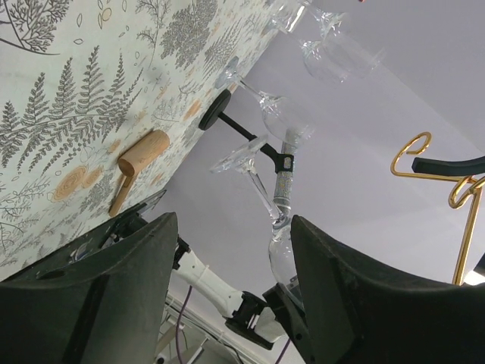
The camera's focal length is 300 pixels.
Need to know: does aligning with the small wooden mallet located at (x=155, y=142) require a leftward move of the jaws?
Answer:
yep
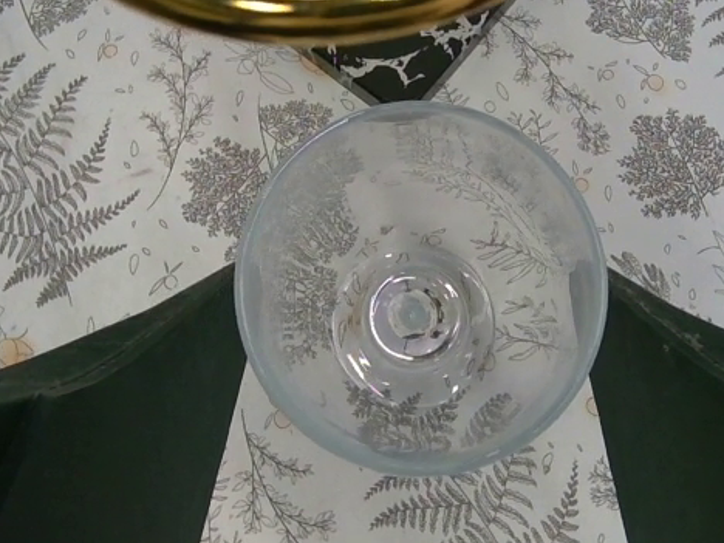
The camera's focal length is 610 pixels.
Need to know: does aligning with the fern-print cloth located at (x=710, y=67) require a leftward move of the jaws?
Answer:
nope
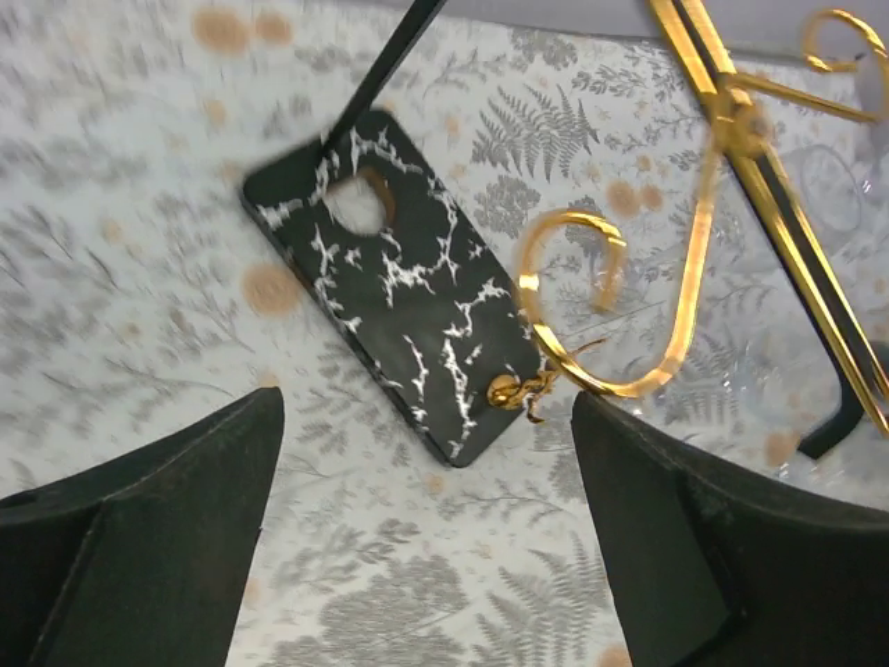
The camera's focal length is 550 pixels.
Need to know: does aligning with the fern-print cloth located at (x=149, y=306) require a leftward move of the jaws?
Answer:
yep
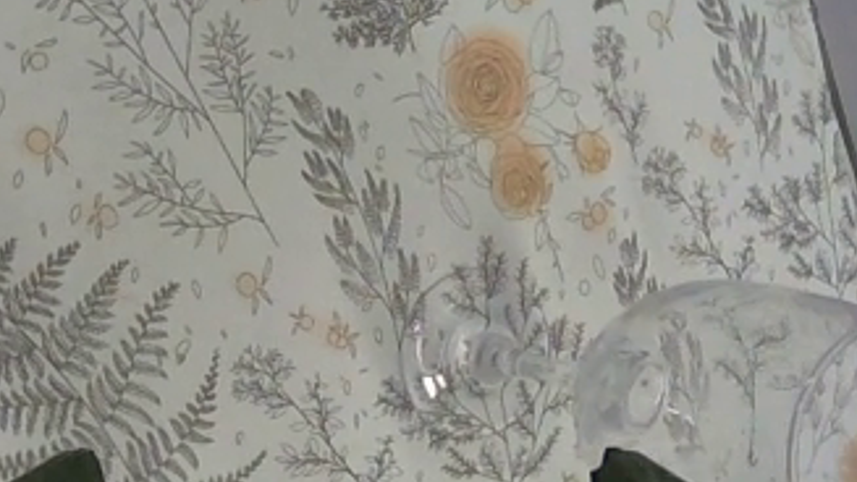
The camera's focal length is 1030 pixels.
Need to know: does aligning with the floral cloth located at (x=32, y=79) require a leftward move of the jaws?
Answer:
yep
